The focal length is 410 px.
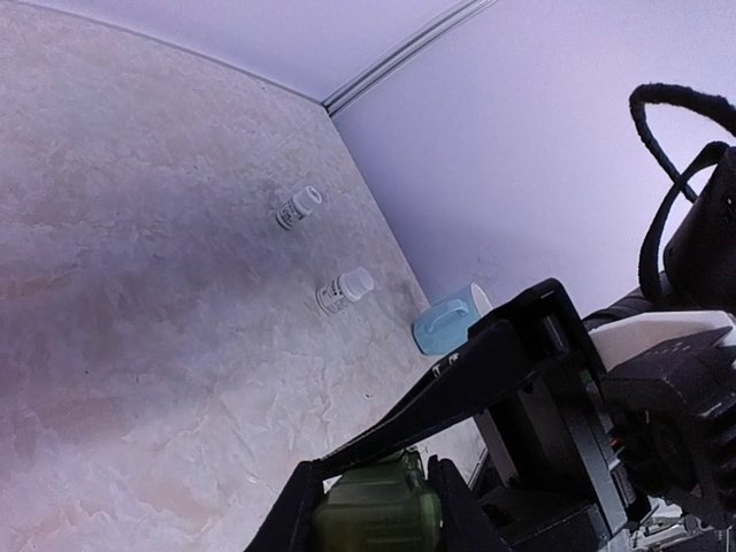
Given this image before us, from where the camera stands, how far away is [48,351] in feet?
0.628

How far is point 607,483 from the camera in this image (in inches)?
4.23

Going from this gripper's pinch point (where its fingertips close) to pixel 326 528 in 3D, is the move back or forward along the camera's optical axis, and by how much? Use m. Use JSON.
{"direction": "back", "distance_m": 0.029}

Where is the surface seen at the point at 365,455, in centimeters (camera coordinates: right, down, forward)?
(-0.1, 5.1, 10.8)

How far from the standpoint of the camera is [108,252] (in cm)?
26.0

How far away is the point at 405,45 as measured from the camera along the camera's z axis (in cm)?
73.7

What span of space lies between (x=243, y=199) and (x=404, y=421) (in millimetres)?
366

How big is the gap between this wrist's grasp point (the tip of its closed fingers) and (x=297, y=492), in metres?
0.025

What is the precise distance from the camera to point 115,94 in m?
0.324

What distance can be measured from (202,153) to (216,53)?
0.801 feet

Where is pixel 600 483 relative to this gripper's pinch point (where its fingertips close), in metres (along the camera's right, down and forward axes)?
(0.075, 0.018, 0.013)

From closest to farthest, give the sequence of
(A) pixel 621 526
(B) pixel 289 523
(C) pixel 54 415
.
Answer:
(B) pixel 289 523
(A) pixel 621 526
(C) pixel 54 415

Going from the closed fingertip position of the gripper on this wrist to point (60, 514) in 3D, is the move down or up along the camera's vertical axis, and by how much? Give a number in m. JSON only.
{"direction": "down", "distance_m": 0.080}

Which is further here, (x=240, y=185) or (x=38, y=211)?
(x=240, y=185)

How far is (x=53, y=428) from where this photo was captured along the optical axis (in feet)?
0.567

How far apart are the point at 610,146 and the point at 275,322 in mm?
632

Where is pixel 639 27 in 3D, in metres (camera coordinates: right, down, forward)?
(0.511, -0.472, 0.545)

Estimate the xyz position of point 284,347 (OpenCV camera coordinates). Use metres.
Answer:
(-0.079, 0.067, 0.373)

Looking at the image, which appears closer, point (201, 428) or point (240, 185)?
point (201, 428)

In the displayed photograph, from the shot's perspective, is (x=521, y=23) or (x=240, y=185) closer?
(x=240, y=185)

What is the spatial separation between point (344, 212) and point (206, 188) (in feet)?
0.866

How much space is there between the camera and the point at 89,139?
0.280m

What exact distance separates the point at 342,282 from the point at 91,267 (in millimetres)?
258

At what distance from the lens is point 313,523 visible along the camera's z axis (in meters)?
0.068

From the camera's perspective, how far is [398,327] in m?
0.576

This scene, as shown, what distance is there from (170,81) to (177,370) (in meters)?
0.348

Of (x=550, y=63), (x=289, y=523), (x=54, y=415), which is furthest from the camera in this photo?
(x=550, y=63)
